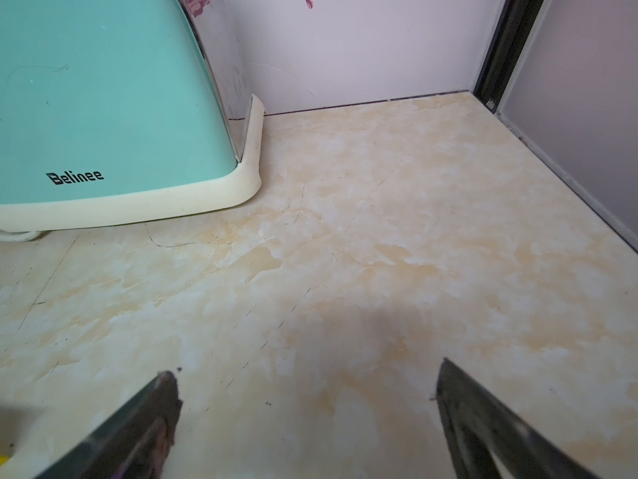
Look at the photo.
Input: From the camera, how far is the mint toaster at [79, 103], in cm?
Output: 17.9 centimeters
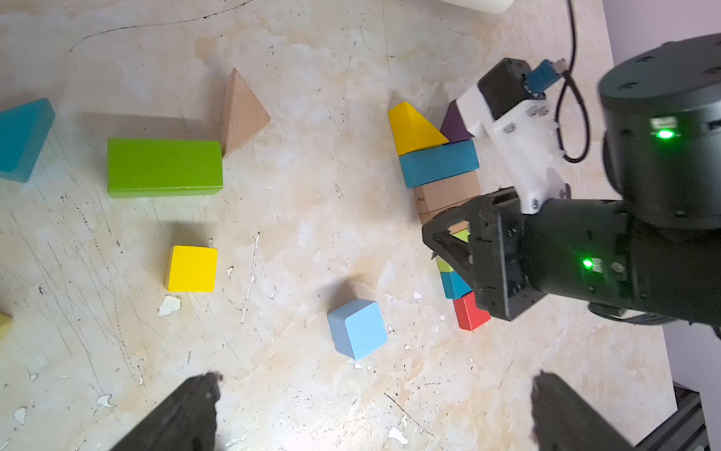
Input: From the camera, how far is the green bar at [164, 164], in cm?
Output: 21.9 centimeters
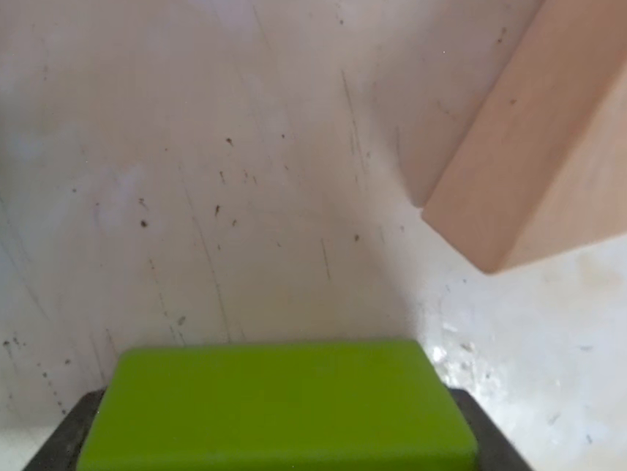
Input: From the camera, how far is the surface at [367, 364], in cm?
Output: 9.9 centimeters
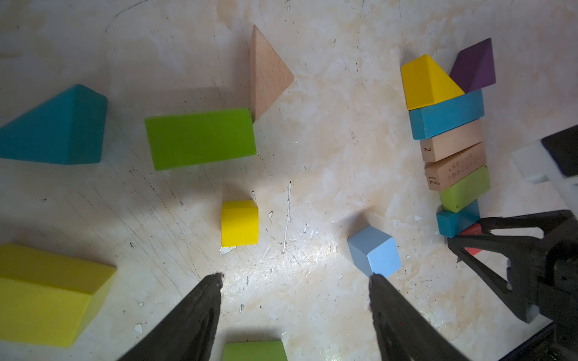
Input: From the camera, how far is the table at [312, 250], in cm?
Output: 18.4 centimeters
